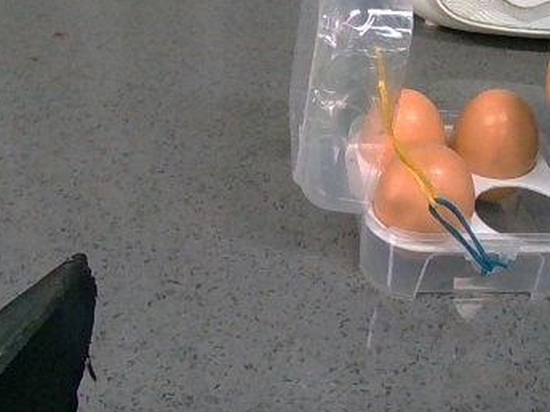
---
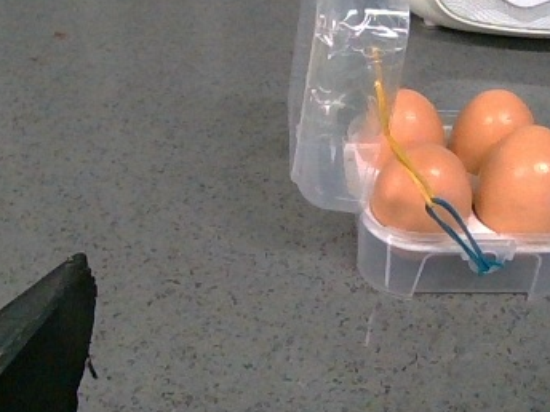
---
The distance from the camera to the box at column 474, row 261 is 26.2 cm.
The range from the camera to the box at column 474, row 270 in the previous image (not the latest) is 27.1 cm.
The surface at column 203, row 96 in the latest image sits 43.0 cm from the camera.
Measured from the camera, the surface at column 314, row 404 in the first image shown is 24.1 cm away.
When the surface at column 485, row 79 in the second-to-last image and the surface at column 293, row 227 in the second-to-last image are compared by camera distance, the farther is the surface at column 485, row 79 in the second-to-last image.
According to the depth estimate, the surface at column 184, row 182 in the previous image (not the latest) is 34.8 cm from the camera.
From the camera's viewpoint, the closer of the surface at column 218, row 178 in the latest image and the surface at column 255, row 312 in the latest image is the surface at column 255, row 312 in the latest image.
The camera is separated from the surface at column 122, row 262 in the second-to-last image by 29.8 cm.
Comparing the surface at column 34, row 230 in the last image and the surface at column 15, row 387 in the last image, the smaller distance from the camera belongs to the surface at column 15, row 387 in the last image.
